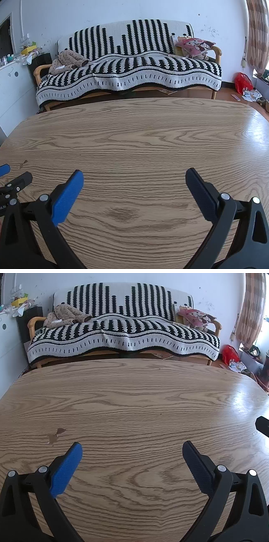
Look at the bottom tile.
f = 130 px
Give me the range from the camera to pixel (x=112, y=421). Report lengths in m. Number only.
0.233

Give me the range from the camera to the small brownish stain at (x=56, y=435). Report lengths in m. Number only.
0.199

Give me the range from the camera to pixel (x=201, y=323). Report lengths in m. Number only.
0.890

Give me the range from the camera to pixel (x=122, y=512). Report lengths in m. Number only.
0.127

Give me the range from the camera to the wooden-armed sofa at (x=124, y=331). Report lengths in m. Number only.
0.748

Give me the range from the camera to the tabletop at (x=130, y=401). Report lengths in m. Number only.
0.272

